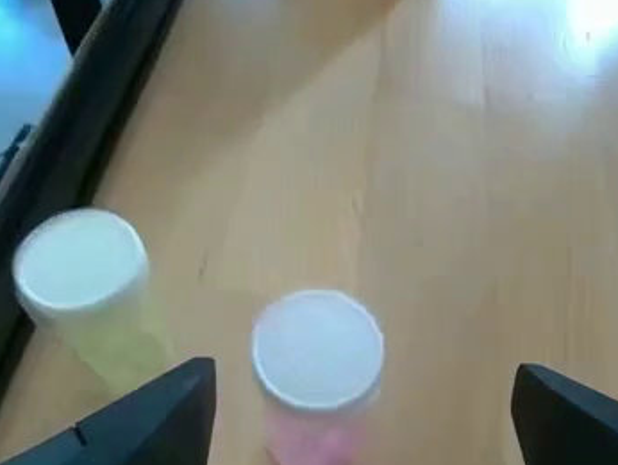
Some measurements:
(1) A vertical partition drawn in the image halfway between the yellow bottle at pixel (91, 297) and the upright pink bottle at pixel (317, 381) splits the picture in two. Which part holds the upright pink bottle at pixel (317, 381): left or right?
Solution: right
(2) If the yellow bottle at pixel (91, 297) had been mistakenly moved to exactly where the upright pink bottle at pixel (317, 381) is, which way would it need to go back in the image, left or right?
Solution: left
